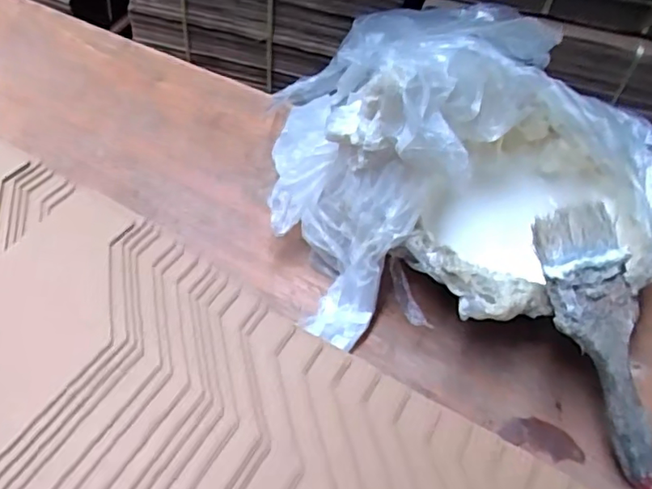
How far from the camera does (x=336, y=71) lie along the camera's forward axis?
1.598ft

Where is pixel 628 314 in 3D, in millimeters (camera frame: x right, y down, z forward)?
(175, 40, 348)

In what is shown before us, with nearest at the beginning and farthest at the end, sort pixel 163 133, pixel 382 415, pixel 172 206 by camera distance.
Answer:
pixel 382 415
pixel 172 206
pixel 163 133

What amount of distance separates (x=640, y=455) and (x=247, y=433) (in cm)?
22.5

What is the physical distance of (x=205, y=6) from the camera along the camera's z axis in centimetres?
101.4

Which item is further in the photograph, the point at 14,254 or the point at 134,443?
the point at 14,254

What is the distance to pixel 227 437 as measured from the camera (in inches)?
12.60

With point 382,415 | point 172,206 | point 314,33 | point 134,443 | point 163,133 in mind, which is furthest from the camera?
point 314,33

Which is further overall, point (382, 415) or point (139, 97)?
point (139, 97)

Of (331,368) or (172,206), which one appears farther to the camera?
(172,206)

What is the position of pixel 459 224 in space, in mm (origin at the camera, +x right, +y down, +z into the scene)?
(118, -18, 521)

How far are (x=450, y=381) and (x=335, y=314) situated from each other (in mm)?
88

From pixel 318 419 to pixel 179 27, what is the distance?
91.8 cm

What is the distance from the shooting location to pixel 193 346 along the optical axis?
0.34 m

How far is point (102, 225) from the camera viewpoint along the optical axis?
1.231 feet

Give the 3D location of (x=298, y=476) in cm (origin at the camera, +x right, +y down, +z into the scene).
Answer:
(-1.5, 12.4, 31.6)

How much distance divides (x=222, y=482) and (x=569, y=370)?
0.779ft

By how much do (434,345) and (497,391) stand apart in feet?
0.17

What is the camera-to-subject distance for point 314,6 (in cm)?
94.1

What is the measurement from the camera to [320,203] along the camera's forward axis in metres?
0.43

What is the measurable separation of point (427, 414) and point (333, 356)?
2.57 inches

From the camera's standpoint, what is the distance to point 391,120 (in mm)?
367

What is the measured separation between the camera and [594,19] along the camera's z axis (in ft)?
2.66
